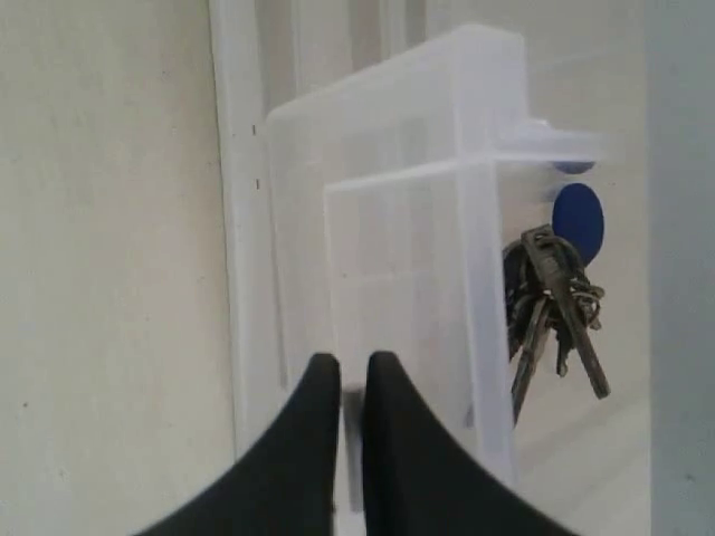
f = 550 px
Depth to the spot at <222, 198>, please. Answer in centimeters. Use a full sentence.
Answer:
The spot at <222, 198> is at a depth of 27.9 cm.
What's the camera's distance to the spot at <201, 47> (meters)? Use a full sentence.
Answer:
The range from the camera to the spot at <201, 47> is 0.269 m.
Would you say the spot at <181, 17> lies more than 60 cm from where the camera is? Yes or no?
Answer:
no
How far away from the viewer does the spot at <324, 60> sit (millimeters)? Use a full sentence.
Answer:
In this image, the depth of the spot at <324, 60> is roughly 317 mm.
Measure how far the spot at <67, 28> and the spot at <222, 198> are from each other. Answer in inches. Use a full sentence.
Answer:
The spot at <67, 28> and the spot at <222, 198> are 3.8 in apart.
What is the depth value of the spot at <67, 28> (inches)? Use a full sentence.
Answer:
In camera coordinates, the spot at <67, 28> has a depth of 8.9 in.
